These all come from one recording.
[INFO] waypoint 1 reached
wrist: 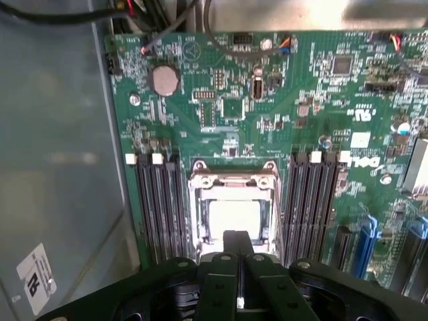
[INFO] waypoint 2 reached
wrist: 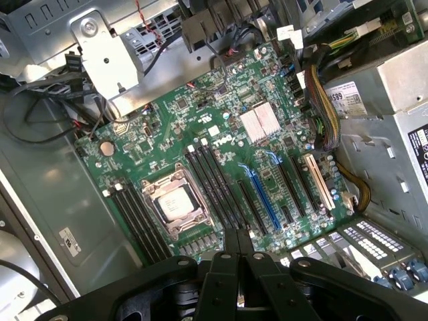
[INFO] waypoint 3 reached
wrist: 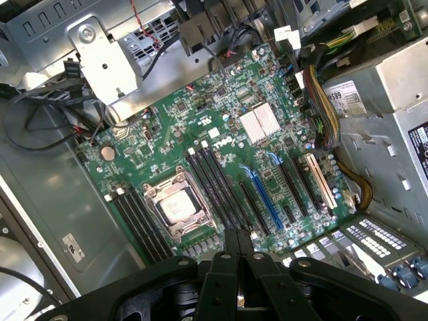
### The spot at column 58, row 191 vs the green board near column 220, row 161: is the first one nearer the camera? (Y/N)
Y

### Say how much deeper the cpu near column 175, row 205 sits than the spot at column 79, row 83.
About 8.9 cm.

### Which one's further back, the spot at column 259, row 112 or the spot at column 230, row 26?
My answer is the spot at column 259, row 112.

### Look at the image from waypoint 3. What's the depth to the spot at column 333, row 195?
That's 37.7 cm.

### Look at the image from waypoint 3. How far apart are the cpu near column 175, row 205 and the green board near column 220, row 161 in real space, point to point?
9.0 cm

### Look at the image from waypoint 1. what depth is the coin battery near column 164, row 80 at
Around 18.4 cm.

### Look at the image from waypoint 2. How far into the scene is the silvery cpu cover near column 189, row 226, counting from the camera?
38.4 cm, roughly.

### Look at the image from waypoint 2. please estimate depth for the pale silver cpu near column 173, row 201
I'd estimate 37.5 cm.

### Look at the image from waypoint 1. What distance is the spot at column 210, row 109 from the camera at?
About 19.4 cm.

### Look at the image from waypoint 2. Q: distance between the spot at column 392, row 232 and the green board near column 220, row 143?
Best guess: 24.5 cm.

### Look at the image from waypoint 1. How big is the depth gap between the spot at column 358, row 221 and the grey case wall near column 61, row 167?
About 8.5 cm.

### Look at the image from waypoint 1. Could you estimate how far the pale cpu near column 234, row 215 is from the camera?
Depth: 22.0 cm.

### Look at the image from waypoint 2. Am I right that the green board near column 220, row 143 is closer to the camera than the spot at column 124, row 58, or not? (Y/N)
N

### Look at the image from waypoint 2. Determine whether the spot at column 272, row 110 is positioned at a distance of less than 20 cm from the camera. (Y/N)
N

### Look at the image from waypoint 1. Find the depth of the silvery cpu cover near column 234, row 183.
It's 21.1 cm away.

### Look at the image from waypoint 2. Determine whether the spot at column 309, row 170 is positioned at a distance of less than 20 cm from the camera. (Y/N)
N

